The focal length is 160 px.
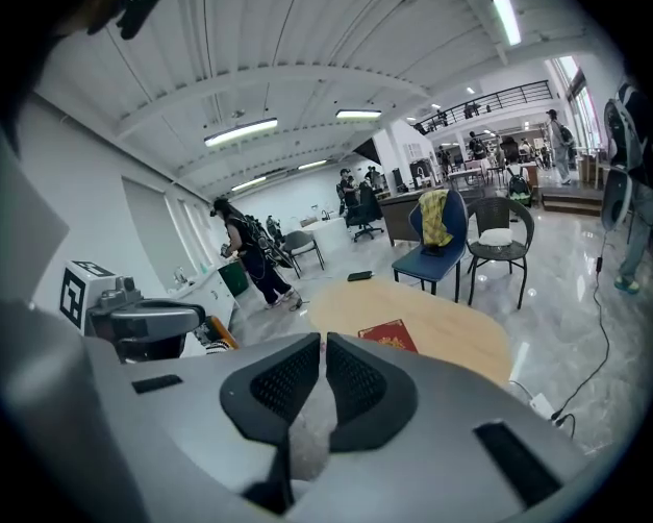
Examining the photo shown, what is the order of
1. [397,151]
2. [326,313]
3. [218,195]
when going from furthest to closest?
[218,195], [397,151], [326,313]

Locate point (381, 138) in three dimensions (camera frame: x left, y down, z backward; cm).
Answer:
(-177.5, -396.8, -411.8)

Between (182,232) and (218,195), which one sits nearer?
(182,232)

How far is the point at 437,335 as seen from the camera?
1.485ft

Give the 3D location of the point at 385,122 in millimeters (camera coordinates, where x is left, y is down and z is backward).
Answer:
(-1679, -3933, -3405)

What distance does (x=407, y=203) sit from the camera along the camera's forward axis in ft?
5.768

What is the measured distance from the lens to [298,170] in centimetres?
473.1

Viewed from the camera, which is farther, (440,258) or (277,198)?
(277,198)

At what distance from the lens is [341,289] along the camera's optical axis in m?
0.993

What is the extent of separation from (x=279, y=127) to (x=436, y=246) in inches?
142.93

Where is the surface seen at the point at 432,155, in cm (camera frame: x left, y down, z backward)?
(-354.4, -350.8, -403.7)

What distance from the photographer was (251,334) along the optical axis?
5.146ft

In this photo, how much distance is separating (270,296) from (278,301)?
14.2 centimetres

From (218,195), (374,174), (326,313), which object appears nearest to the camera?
(326,313)

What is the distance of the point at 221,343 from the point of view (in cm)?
96.3

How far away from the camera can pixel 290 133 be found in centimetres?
299.7

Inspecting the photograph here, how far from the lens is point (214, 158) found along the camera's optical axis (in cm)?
246.8

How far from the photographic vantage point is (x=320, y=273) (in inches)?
96.82

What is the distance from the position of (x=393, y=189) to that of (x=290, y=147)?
3450mm

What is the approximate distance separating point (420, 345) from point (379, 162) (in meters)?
6.284

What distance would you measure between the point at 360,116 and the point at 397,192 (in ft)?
8.995

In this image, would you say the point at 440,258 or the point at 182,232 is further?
the point at 182,232

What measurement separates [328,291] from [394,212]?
5.271 feet
